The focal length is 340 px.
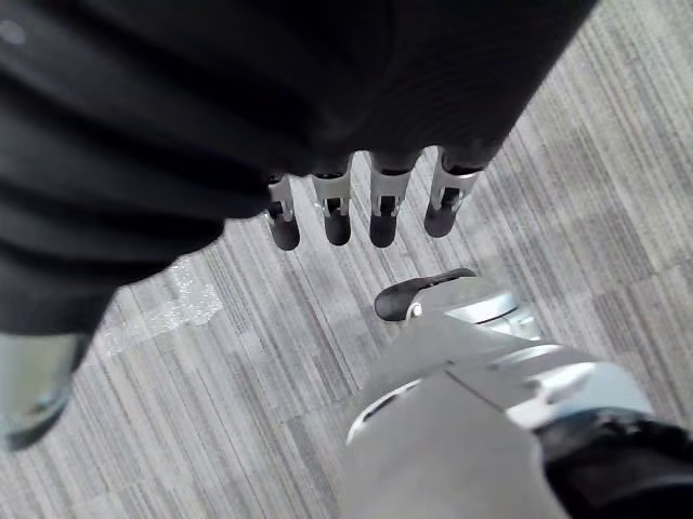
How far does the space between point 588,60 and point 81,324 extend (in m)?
0.723

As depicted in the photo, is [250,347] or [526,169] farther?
[250,347]

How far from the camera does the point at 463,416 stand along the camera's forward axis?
0.123m

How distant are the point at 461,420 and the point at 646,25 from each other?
0.711 meters

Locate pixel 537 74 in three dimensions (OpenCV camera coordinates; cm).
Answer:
(4.1, -4.0, 6.7)

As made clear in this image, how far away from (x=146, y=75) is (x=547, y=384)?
0.135 meters

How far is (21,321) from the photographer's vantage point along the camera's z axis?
0.071m

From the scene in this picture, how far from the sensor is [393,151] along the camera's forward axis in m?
0.085

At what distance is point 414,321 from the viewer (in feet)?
0.869

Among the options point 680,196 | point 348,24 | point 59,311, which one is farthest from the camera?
point 680,196

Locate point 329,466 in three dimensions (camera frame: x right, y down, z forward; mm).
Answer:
(0, 374, 677)

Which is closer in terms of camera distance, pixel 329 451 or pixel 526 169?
pixel 526 169

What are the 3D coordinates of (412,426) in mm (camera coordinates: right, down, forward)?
(33, 60, 137)

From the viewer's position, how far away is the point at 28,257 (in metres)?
0.055

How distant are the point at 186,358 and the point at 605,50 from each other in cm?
89.6

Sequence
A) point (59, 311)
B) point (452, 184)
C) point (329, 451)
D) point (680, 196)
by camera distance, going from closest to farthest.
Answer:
1. point (59, 311)
2. point (452, 184)
3. point (680, 196)
4. point (329, 451)

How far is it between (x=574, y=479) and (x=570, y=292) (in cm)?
58.9

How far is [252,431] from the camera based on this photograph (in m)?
0.701

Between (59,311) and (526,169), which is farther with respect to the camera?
(526,169)

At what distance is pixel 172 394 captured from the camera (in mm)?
728

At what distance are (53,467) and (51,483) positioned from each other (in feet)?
0.170

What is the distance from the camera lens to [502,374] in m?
0.131

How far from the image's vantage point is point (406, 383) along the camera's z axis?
167 millimetres
